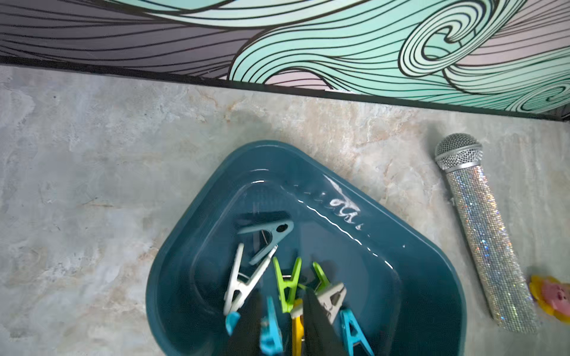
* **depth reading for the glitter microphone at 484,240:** 25.0 cm
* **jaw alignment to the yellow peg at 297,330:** right: 1.6 cm, down: 12.2 cm
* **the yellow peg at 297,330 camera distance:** 19.5 cm
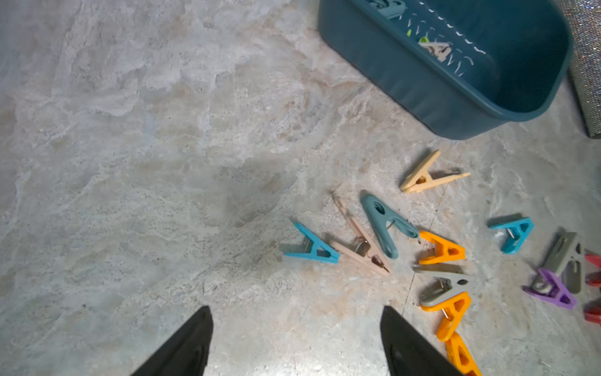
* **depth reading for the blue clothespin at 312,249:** 18.1 cm
